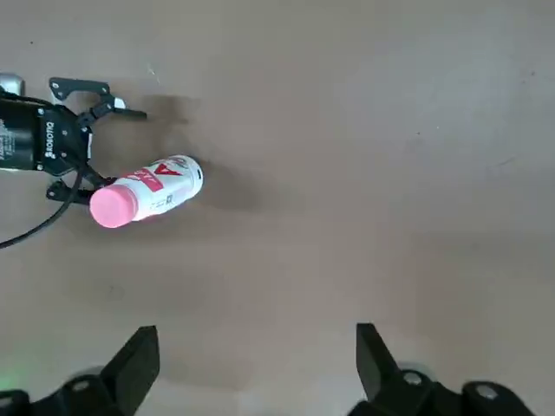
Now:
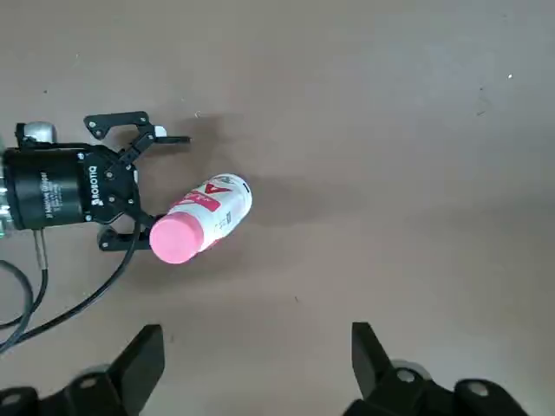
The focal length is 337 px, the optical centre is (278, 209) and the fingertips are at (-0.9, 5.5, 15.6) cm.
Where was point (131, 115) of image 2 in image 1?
[94, 84]
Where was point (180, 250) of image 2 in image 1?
[115, 217]
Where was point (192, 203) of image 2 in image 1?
[137, 180]
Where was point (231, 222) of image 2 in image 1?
[172, 202]
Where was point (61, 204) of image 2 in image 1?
[13, 150]
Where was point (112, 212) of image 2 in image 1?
[63, 167]
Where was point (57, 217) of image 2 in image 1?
[8, 161]
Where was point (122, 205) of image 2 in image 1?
[73, 162]
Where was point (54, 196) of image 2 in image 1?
[8, 141]
